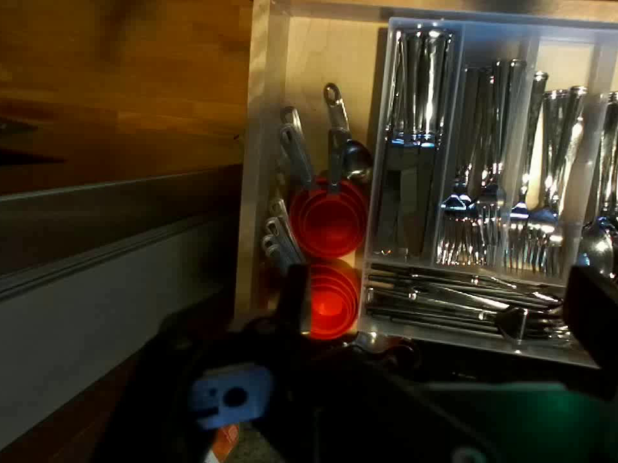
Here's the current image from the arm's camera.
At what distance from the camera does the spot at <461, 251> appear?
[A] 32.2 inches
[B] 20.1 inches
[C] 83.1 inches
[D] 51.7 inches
B

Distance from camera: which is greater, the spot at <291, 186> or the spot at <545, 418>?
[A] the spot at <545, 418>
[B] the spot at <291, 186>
B

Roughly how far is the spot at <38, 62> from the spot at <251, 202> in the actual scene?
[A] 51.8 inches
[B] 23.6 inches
A

